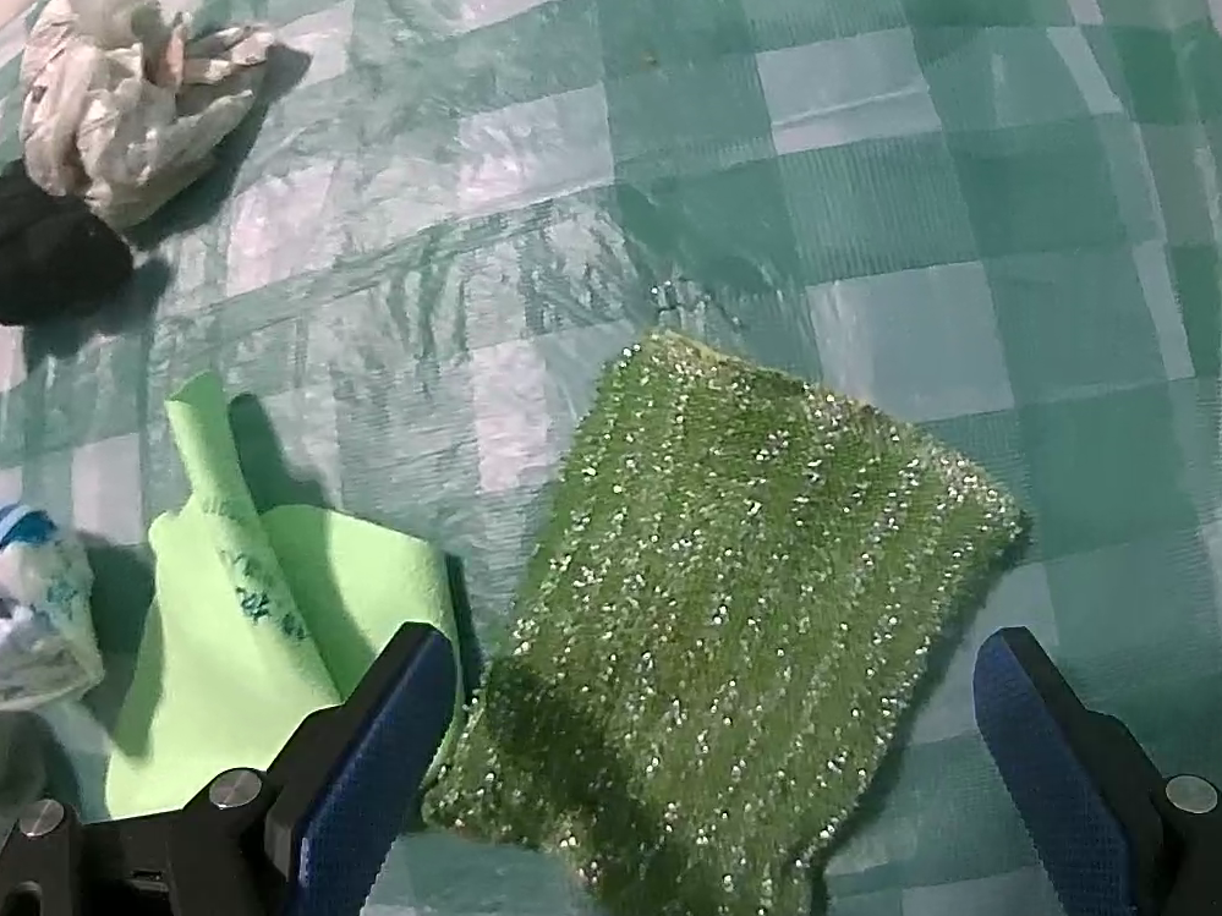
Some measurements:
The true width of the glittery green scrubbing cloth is 8 centimetres.
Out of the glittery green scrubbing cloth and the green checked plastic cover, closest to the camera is the glittery green scrubbing cloth.
